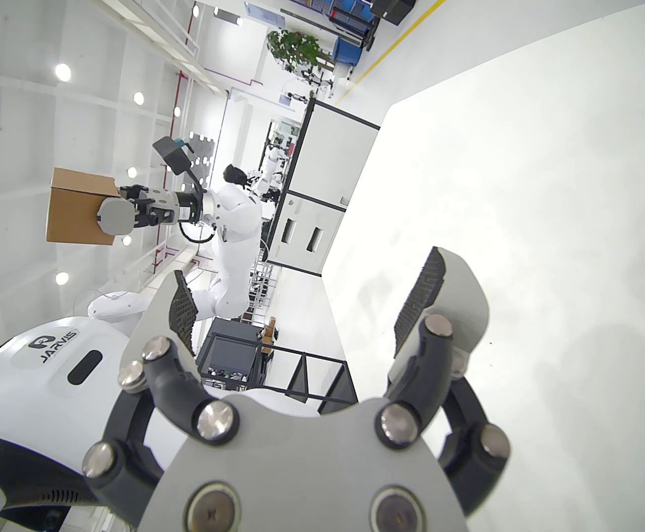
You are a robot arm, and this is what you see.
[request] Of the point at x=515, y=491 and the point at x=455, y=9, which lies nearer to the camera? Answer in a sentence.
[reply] Depth-wise, of the point at x=515, y=491 and the point at x=455, y=9, the nearer is the point at x=515, y=491.
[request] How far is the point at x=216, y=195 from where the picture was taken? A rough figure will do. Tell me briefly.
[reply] The scene depth at the point at x=216, y=195 is 48 cm.
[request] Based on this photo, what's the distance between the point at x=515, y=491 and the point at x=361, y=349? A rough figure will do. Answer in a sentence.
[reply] In the real scene, the point at x=515, y=491 and the point at x=361, y=349 are separated by 32 cm, point to point.
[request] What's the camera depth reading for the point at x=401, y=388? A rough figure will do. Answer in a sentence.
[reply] Looking through the camera, the point at x=401, y=388 is about 6 cm away.
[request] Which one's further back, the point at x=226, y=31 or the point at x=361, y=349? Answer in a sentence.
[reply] Of the two, the point at x=226, y=31 and the point at x=361, y=349, the farther is the point at x=226, y=31.
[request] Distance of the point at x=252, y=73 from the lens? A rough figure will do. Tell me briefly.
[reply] The scene depth at the point at x=252, y=73 is 538 cm.
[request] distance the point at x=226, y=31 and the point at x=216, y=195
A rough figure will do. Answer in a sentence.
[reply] A string stretched from the point at x=226, y=31 to the point at x=216, y=195 would measure 683 cm.
